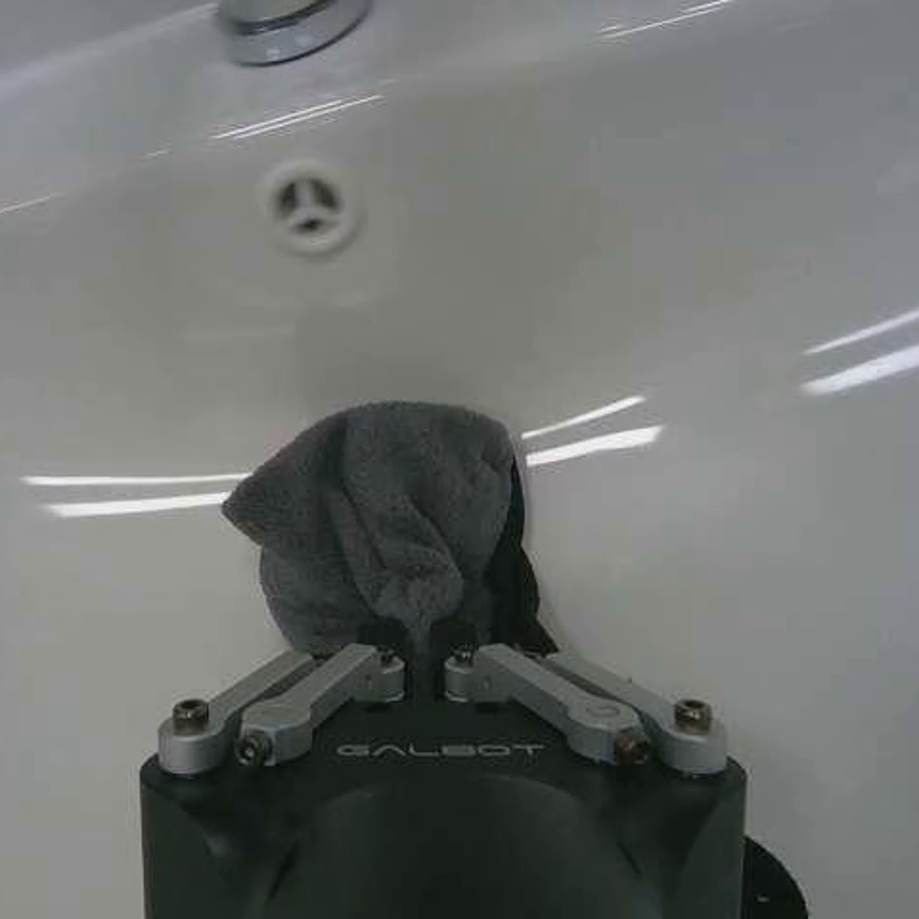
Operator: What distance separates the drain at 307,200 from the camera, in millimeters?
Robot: 221 millimeters
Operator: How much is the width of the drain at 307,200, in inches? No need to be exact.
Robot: 1 inch
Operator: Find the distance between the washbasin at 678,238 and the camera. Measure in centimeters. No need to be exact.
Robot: 21 centimeters
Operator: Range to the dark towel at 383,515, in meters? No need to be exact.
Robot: 0.20 meters
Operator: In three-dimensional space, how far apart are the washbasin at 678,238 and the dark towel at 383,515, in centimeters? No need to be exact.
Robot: 12 centimeters
